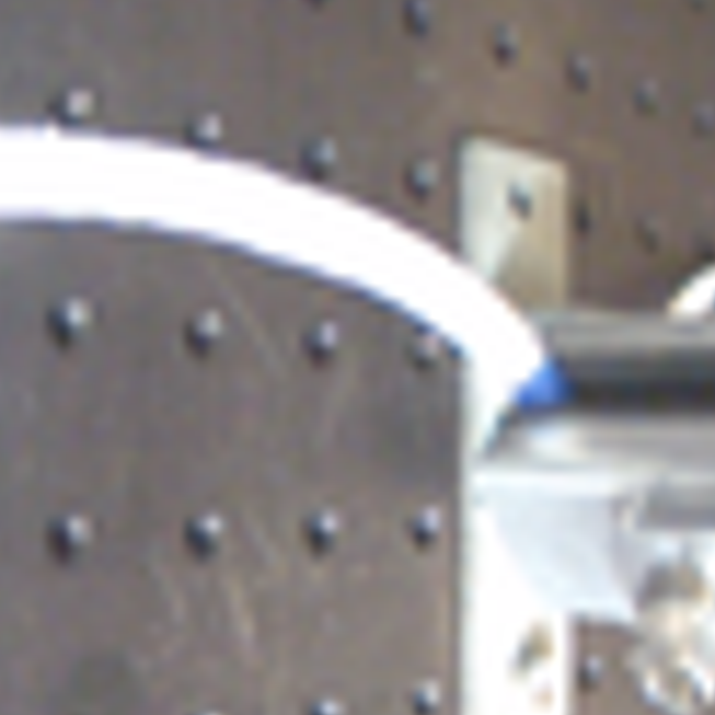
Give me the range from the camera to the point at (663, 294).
11.0 inches.

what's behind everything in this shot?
a brown pegboard-style panel

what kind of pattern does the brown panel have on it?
it has rows of small, evenly spaced dark holes.

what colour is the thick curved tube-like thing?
it's white.

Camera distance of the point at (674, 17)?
11.4 inches.

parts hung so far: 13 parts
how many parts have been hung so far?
13 parts have been hung so far.

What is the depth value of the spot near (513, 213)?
9.5 inches.

